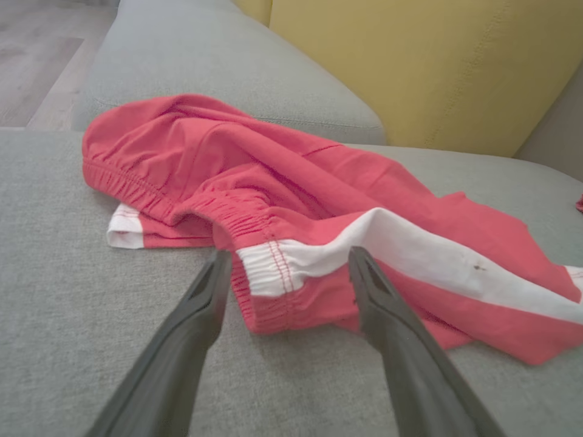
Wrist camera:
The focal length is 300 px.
The picture puts the point at x=390, y=187 at a depth of 20.0 cm.
The gathered elastic waistband located at x=264, y=266 sits 11.8 cm from the camera.
In this photo, of the point at x=116, y=147 and the point at x=269, y=264, the more distant one is the point at x=116, y=147.
